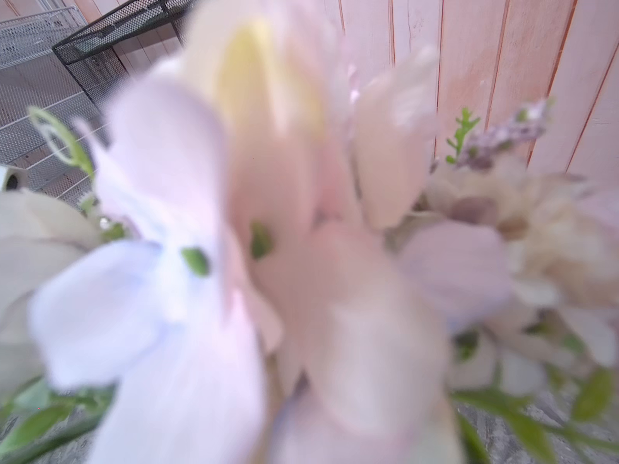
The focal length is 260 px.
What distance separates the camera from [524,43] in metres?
0.341

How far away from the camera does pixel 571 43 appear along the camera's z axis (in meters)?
0.325

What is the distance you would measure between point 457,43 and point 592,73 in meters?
0.166

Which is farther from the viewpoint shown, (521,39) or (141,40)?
(141,40)

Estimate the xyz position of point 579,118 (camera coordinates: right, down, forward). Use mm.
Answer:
(377, -149, 366)

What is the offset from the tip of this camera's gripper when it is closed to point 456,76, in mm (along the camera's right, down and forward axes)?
(225, -269, 296)

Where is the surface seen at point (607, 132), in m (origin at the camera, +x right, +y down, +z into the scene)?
(0.412, -0.129, 0.364)

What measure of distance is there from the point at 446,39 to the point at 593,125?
9.15 inches

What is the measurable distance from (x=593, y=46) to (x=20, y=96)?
948 mm

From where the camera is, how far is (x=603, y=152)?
380 millimetres

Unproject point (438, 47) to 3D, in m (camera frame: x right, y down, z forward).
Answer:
(0.188, -0.253, 0.377)

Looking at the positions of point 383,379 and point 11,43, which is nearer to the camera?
point 383,379

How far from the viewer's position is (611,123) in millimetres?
358

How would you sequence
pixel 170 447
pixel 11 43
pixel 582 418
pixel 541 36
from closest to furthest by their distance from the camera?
1. pixel 170 447
2. pixel 582 418
3. pixel 541 36
4. pixel 11 43

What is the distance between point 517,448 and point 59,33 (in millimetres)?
954

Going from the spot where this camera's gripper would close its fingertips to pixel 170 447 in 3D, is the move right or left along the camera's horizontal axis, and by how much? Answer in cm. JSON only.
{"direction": "left", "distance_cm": 2.1}

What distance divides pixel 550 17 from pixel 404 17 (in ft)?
0.567

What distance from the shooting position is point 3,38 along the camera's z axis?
473mm

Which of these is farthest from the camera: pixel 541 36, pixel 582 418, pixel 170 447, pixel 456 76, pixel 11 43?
pixel 11 43

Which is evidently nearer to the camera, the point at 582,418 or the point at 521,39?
the point at 582,418

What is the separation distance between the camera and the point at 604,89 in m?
0.340

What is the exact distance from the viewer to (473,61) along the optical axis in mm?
372

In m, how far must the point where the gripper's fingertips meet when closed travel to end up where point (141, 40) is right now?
0.744

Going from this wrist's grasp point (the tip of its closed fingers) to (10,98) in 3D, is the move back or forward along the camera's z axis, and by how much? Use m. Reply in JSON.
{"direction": "forward", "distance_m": 0.398}

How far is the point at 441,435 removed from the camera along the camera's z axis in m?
0.053

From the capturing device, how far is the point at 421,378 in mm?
51
